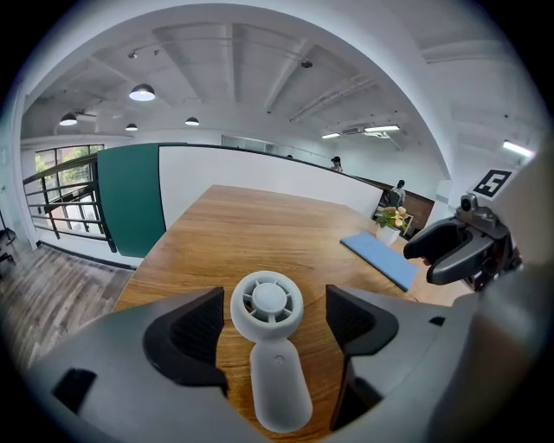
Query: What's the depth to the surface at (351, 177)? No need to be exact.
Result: 93 centimeters.
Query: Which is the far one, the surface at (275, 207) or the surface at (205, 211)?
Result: The surface at (275, 207).
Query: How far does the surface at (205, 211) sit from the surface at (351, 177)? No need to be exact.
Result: 104 centimeters.
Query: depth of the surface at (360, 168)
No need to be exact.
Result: 484 centimeters.
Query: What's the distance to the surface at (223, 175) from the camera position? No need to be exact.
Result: 71 centimeters.
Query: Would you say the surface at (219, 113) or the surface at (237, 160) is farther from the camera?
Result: The surface at (219, 113).
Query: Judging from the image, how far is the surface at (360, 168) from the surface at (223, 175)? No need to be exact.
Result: 611 centimeters.
